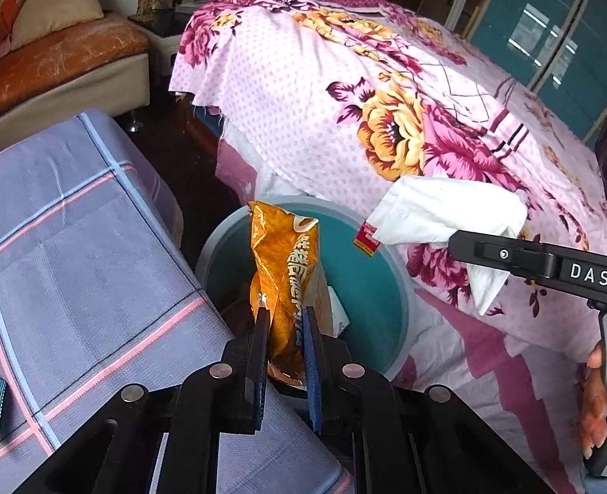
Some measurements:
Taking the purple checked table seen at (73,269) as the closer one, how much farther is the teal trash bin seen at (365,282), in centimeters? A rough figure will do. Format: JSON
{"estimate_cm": 21}
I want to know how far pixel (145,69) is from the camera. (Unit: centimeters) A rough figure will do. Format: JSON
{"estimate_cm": 69}
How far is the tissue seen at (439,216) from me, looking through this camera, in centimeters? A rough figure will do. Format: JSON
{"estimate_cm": 16}
